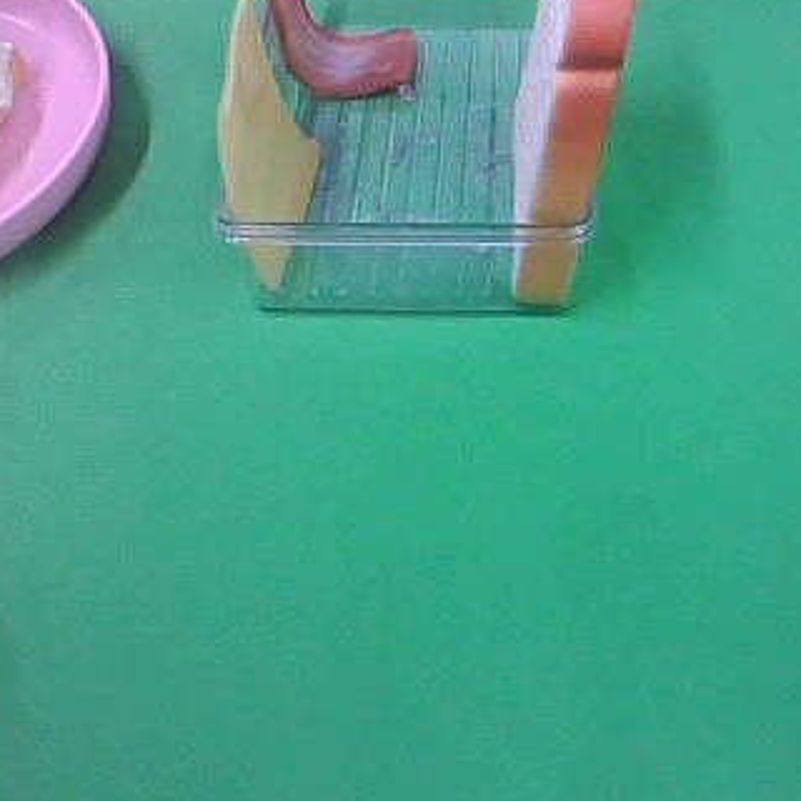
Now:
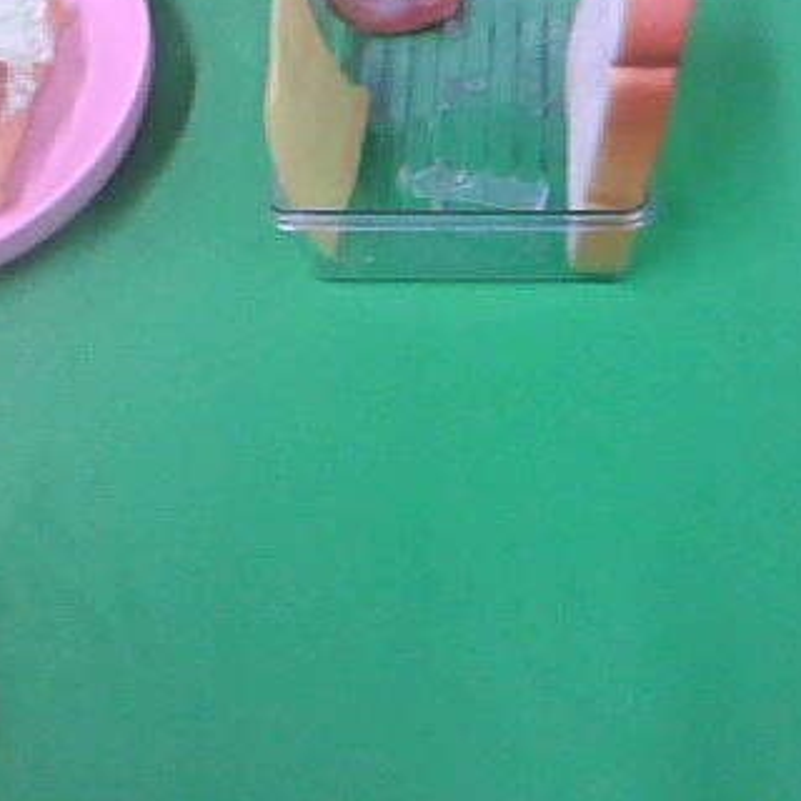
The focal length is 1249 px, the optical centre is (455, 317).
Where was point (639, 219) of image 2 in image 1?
[582, 234]
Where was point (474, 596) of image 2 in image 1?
[409, 611]
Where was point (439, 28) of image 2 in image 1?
[392, 93]
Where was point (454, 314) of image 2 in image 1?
[396, 343]
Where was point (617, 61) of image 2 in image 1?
[561, 64]
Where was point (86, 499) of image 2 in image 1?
[8, 517]
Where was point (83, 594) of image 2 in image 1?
out of view
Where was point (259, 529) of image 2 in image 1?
[187, 546]
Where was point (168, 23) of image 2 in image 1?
[126, 85]
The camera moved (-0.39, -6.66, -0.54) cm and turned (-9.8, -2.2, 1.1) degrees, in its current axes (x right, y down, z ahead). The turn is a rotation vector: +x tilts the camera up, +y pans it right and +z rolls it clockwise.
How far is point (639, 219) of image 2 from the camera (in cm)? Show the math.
Match in image 1: (582, 234)
Lens distortion: small
Corrected for the turn = (582, 234) rotated by (9.8, 2.2, -1.1) degrees = (631, 11)
Disparity in y = 11 - 219 = -208 px
Pixels from centre = 11 - 317 = -306 px
Depth = (focal length · move down - pixels from centre · move ahead) / disparity = (1249 · (-6.66) - (-306) · (-0.54)) / (-208) = (-8318.34 - 165.24) / (-208) = -8483.58 / (-208) = 40.8 cm
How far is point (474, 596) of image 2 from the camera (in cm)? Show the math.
Match in image 1: (409, 611)
Lens distortion: small
Corrected for the turn = (409, 611) rotated by (9.8, 2.2, -1.1) degrees = (461, 392)
Disparity in y = 392 - 596 = -204 px
Pixels from centre = 392 - 317 = 75 px
Depth = (focal length · move down - pixels from centre · move ahead) / disparity = (1249 · (-6.66) - 75 · (-0.54)) / (-204) = (-8318.34 - (-40.5)) / (-204) = -8277.84 / (-204) = 40.6 cm
